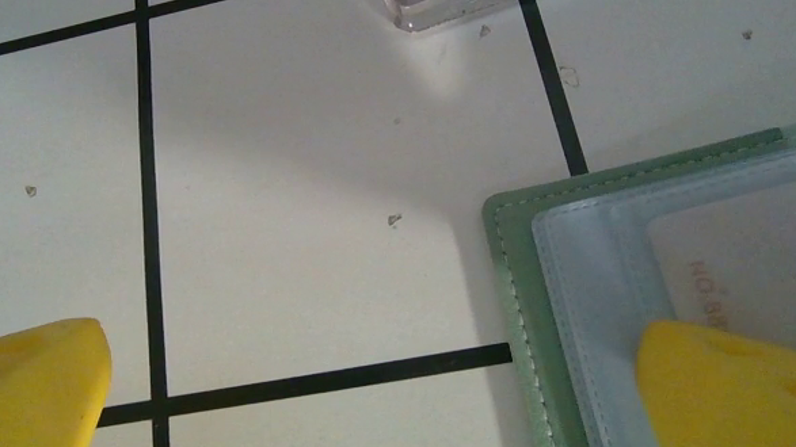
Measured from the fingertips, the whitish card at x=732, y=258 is 7cm away.
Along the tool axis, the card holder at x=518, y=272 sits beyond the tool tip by 2cm.
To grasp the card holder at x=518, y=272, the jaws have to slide right.
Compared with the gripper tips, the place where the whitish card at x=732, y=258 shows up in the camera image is higher.
